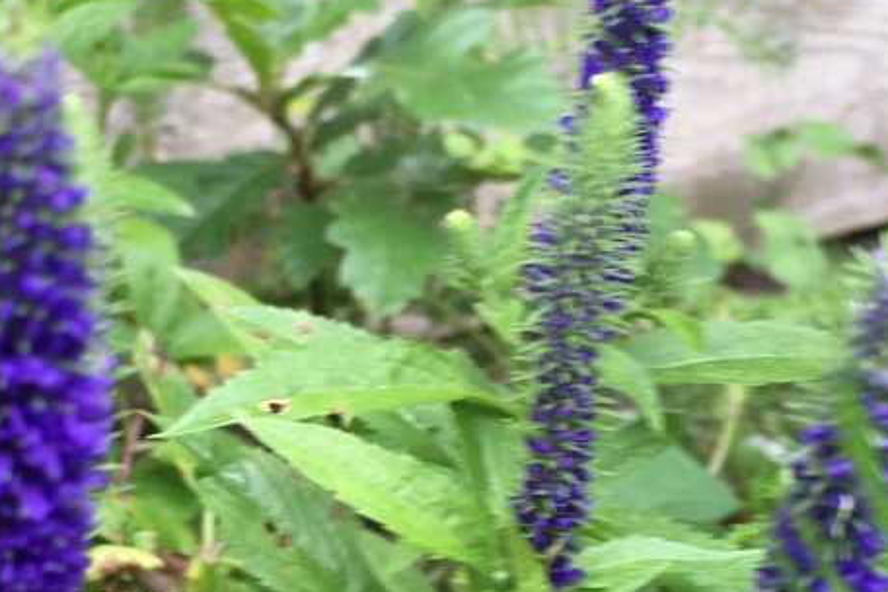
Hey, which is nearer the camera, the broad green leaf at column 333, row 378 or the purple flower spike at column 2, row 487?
the purple flower spike
